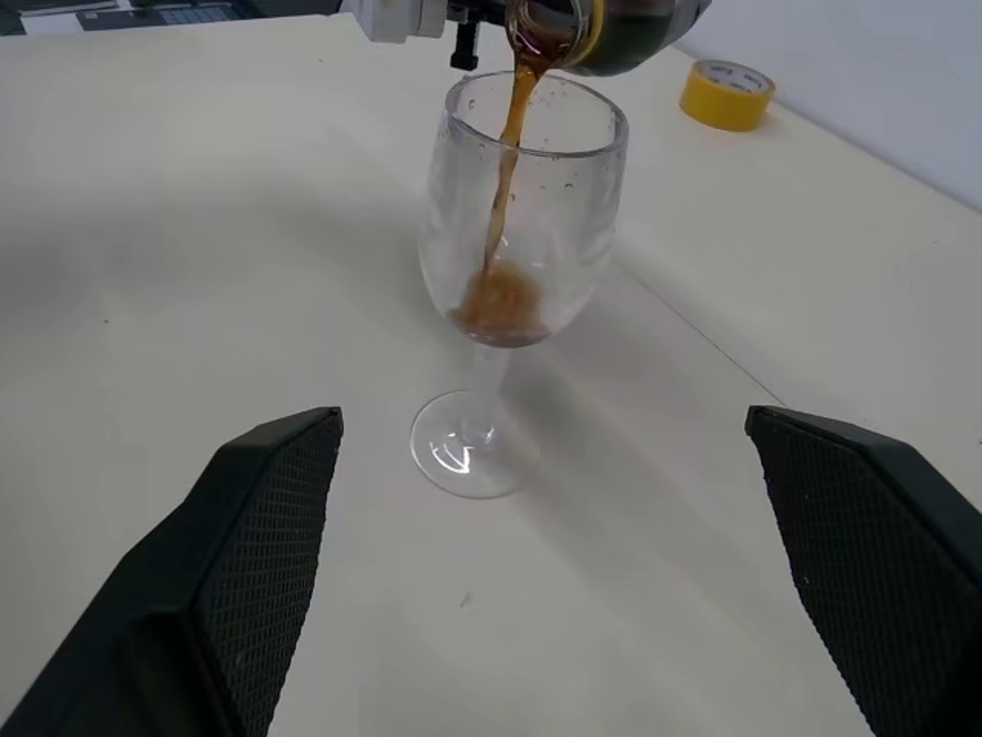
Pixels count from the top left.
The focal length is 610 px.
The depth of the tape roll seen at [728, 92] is 62.4 centimeters.
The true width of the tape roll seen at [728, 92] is 9.0 centimeters.
